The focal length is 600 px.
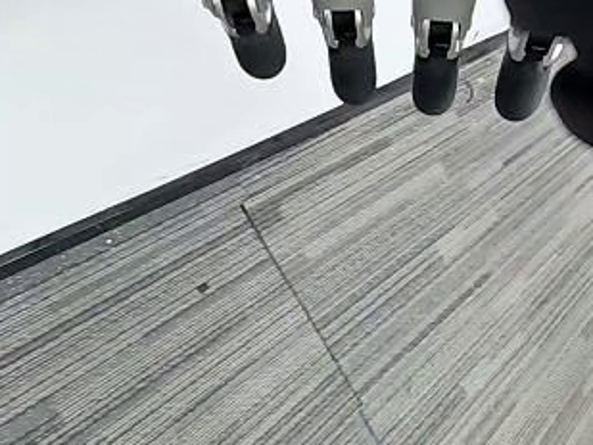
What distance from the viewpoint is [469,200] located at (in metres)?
0.905

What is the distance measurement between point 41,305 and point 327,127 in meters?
0.395

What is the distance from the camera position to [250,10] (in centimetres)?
16.5

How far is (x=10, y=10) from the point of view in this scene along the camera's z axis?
0.398 m

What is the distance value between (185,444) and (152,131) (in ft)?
1.002

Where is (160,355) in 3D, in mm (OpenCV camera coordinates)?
(-133, 134, 625)

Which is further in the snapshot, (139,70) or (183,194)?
(183,194)

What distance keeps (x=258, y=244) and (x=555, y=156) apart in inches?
25.41

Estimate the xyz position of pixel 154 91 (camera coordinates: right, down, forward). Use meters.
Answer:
(-0.115, -0.109, 0.531)

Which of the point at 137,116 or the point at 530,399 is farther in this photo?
the point at 530,399

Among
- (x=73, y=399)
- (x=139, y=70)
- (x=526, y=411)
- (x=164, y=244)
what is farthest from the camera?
(x=526, y=411)

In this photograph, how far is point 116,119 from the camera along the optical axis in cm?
53.1

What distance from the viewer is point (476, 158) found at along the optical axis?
93.7 centimetres

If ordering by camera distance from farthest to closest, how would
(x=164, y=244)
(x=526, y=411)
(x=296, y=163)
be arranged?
(x=526, y=411)
(x=296, y=163)
(x=164, y=244)

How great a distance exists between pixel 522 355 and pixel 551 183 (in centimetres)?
33.7

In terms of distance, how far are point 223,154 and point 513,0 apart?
58.7 centimetres

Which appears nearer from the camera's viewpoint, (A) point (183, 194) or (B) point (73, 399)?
(B) point (73, 399)

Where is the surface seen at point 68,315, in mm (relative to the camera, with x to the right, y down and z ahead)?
(-208, 87, 596)

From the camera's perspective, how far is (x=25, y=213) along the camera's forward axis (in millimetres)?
543

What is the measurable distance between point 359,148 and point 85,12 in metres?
0.447

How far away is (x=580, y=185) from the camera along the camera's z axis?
1.079 metres

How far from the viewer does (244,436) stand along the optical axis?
64.3 cm

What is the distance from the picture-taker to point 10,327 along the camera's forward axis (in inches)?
22.61
